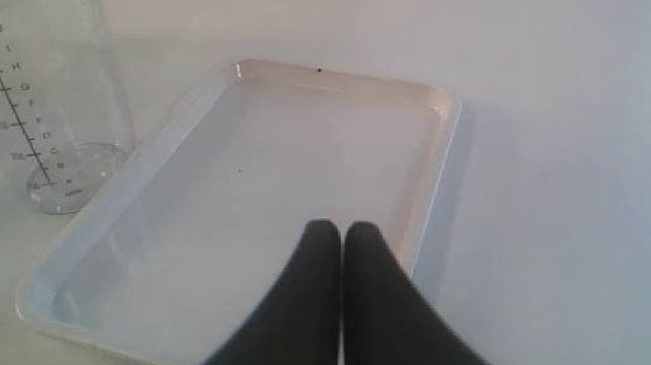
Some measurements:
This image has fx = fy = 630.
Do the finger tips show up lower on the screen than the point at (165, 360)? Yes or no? No.
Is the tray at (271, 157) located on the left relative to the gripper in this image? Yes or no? yes
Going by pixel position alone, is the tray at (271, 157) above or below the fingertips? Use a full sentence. In the photo, the tray at (271, 157) is above the fingertips.
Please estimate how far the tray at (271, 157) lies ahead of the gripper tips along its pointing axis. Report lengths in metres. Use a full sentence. Along where the gripper points, the separation between its tips and the tray at (271, 157) is 0.234 metres.
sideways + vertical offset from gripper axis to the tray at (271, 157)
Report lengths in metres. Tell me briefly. Shift 0.035 metres left and 0.075 metres down.
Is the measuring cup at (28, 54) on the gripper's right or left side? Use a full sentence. To grasp the measuring cup at (28, 54), the jaws have to slide left.
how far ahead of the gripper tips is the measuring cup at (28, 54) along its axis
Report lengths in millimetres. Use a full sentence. Along where the gripper points, the separation between its tips and the measuring cup at (28, 54) is 174 millimetres.
